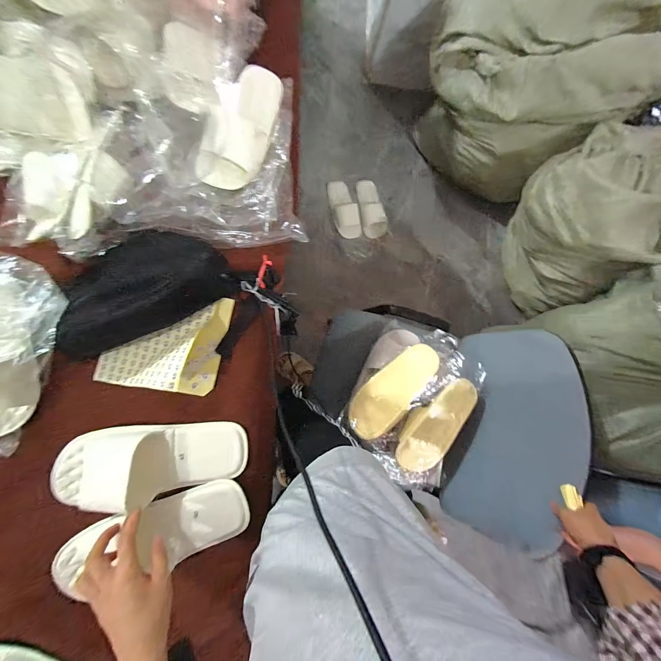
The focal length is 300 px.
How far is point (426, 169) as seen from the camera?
1.501 meters

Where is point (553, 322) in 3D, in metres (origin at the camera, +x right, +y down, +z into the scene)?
(0.587, -0.021, 0.791)

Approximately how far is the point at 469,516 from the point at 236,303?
0.736 m

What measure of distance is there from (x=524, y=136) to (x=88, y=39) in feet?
4.306

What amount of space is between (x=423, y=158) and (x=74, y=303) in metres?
1.550

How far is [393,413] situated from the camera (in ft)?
2.286

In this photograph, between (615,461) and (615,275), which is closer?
(615,461)

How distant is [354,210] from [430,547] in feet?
4.209

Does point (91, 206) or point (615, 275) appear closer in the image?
point (91, 206)

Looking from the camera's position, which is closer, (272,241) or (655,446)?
(272,241)

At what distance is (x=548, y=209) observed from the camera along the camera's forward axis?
3.418ft

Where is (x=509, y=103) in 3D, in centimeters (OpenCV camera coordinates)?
(61.2, -77.6, 102.5)

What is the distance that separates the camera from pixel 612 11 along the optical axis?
0.875m

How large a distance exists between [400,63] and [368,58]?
184mm

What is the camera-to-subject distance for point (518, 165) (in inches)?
47.36

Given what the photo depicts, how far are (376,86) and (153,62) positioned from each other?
4.388ft

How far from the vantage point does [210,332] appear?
19.73 inches

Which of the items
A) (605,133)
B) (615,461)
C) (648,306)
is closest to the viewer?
(648,306)

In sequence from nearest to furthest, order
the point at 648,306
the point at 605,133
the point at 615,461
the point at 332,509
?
the point at 332,509, the point at 648,306, the point at 615,461, the point at 605,133

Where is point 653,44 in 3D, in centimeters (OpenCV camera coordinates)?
(88.5, -78.3, 82.2)

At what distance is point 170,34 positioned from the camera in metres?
0.490

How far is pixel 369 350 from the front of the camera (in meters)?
0.797

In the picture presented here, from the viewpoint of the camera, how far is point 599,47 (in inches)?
33.79
